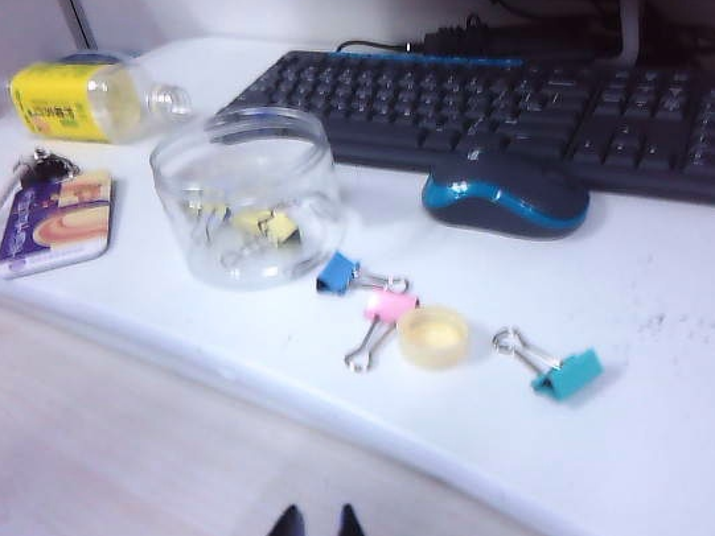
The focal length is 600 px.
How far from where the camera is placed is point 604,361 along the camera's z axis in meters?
0.260

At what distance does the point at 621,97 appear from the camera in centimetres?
41.2

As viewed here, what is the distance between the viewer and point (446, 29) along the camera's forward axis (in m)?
0.558

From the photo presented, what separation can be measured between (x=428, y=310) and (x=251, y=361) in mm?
89

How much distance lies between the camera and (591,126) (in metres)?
0.392

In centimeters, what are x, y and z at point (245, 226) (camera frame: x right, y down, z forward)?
(-6.0, -2.2, 32.6)

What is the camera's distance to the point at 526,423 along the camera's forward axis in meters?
0.240

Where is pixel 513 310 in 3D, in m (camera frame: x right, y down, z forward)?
(0.077, 0.021, 0.294)

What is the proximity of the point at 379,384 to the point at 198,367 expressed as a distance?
0.112 m

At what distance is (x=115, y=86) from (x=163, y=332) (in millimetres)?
281

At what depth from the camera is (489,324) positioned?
0.289 meters

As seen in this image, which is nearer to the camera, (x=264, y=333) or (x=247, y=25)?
(x=264, y=333)

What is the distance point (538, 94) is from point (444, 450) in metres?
0.297

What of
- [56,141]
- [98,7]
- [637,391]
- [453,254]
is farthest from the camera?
[98,7]

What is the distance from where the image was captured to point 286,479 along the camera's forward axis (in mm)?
301

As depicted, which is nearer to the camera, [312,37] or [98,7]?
[312,37]

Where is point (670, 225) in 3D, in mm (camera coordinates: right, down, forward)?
(176, -24, 333)

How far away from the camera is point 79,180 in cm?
45.8

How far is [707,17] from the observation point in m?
0.491

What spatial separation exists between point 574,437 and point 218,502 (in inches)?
6.81

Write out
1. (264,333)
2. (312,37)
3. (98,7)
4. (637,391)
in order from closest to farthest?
(637,391), (264,333), (312,37), (98,7)

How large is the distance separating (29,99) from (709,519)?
0.563 m

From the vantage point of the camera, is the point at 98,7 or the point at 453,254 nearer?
the point at 453,254
